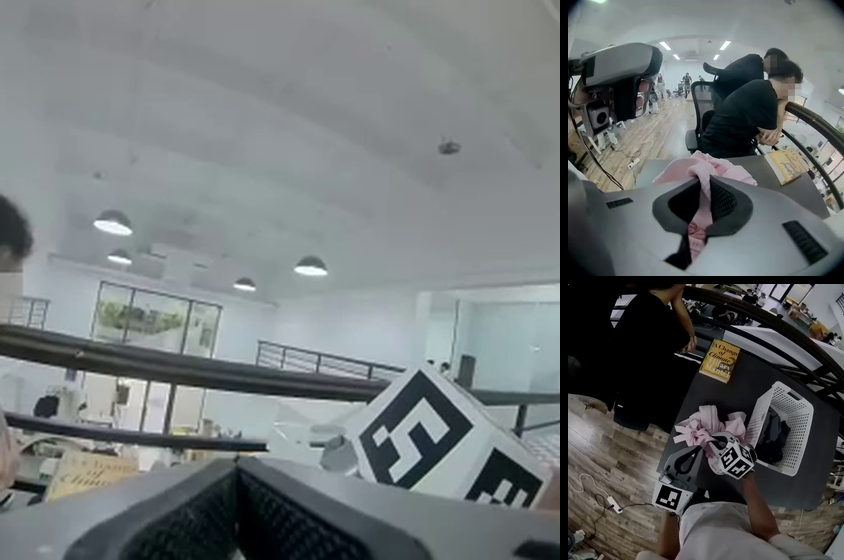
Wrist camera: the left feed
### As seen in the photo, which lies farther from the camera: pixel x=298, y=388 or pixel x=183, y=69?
pixel x=183, y=69

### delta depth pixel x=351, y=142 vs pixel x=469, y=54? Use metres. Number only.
1.46

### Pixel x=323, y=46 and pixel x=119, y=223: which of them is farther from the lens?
pixel x=119, y=223

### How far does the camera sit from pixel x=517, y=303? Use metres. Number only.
4.04

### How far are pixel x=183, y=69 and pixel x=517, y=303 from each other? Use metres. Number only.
5.07

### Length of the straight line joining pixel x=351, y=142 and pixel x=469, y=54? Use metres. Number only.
1.66

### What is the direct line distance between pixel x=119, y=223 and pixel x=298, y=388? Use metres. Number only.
3.40

